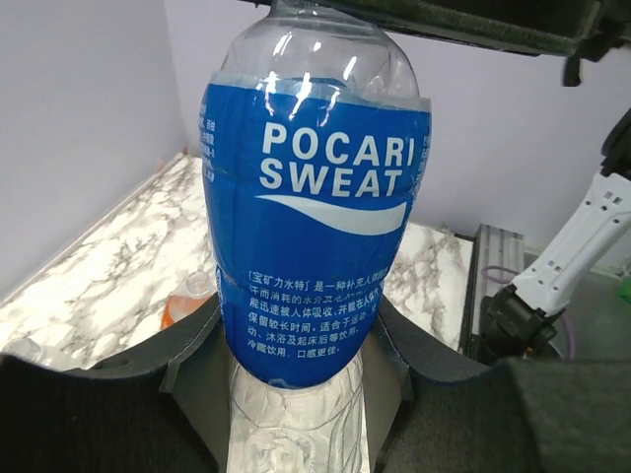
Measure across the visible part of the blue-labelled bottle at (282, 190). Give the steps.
Real span: about 5.0 cm
Opposite edges: (203, 164), (403, 230)
Span in pixels = sqrt((403 - 203)^2 + (230 - 164)^2) = 211 px
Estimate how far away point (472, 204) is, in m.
0.83
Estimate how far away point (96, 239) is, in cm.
73.7
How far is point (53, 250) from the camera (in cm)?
70.0
